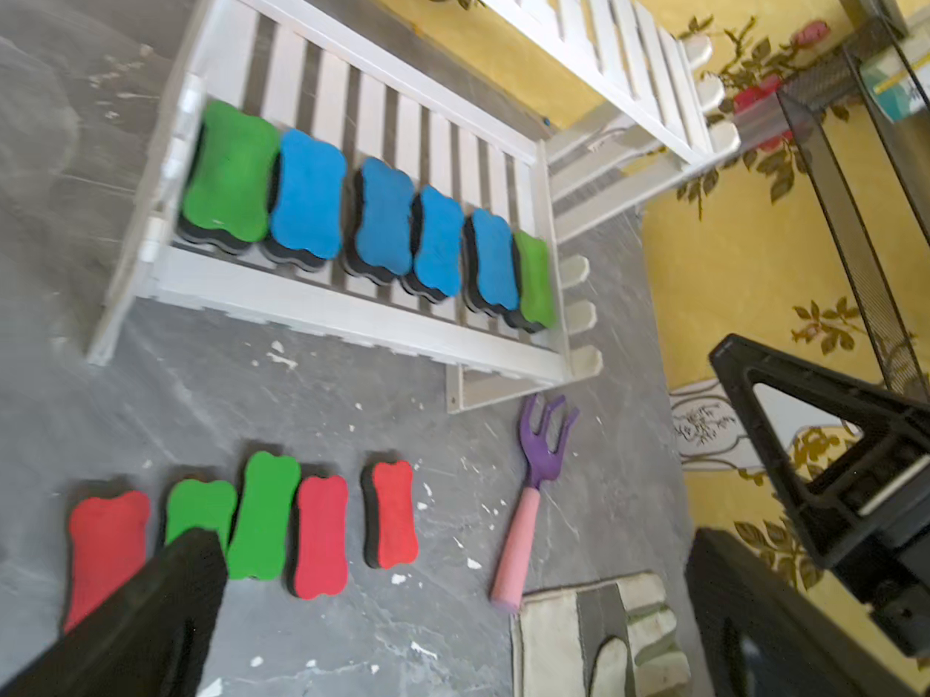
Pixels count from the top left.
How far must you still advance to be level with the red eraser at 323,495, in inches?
7.4 inches
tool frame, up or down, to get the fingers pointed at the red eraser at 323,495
down
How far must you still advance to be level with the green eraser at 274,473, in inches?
7.3 inches
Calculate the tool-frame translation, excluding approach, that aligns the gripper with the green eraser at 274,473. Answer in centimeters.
11.9 centimeters left, then 17.9 centimeters down
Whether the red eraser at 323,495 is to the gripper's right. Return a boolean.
false
